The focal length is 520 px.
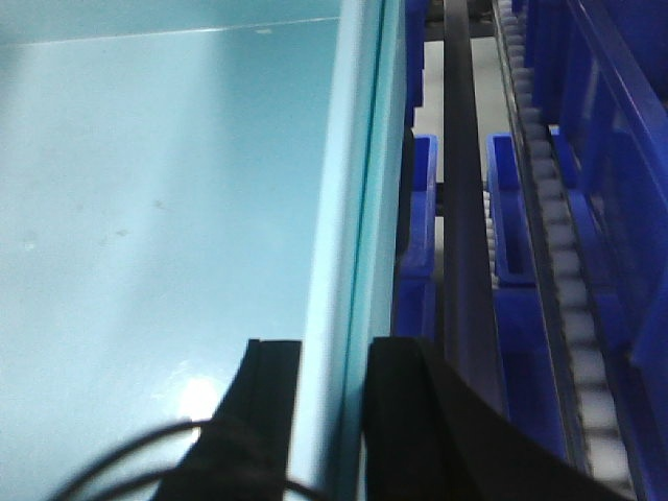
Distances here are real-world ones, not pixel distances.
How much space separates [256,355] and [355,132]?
0.067 m

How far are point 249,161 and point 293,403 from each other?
0.478ft

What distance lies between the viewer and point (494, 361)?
14.83 inches

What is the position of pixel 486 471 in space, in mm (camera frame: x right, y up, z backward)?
(20, -31, -68)

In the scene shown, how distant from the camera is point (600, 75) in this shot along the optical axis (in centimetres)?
42.1

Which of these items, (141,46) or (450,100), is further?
(450,100)

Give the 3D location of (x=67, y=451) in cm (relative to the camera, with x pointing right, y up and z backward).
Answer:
(-11.3, -9.3, -22.1)

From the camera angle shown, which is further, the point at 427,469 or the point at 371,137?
the point at 371,137

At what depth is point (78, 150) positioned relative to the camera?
234mm

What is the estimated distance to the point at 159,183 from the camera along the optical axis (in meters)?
0.223

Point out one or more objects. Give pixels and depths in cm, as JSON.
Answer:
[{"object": "dark bar", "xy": [459, 208], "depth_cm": 49.3}]

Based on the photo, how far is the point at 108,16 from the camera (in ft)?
0.782

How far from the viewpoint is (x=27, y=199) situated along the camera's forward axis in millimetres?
233

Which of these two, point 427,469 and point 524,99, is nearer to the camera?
point 427,469

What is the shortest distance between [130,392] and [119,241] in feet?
0.209

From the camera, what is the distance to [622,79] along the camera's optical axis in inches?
14.20

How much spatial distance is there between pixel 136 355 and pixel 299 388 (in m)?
0.143

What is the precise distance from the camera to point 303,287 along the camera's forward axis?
21.2 centimetres
